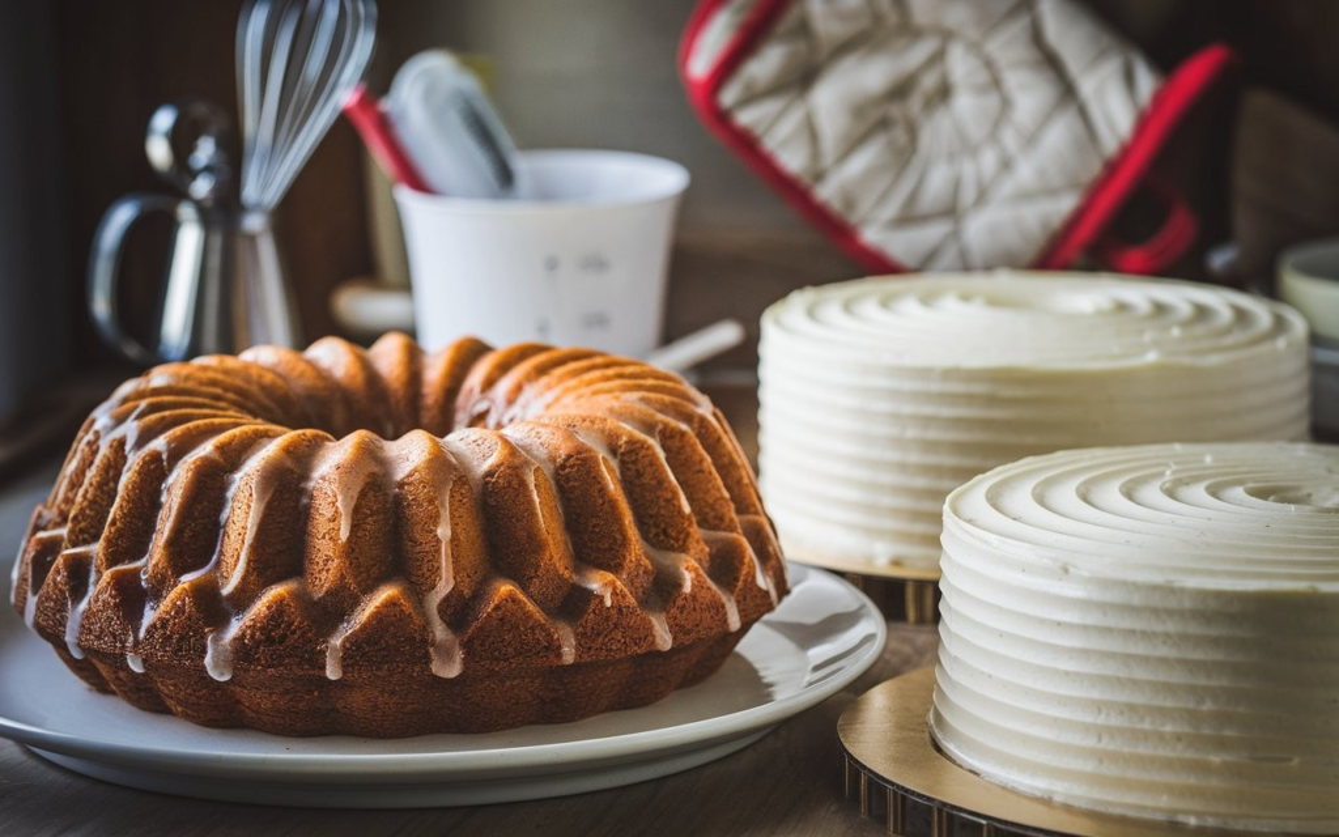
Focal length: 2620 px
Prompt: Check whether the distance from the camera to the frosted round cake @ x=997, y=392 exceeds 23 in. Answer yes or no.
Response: yes

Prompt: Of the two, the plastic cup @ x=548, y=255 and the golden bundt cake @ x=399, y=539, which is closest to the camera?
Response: The golden bundt cake is the nearer one.

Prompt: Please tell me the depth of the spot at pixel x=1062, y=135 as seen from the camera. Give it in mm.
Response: About 1332 mm from the camera.

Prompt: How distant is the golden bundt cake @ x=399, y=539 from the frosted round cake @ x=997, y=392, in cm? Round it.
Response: 27 cm or so.

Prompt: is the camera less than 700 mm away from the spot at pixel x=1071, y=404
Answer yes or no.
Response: no

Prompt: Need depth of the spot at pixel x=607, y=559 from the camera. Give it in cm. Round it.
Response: Maybe 85 cm.

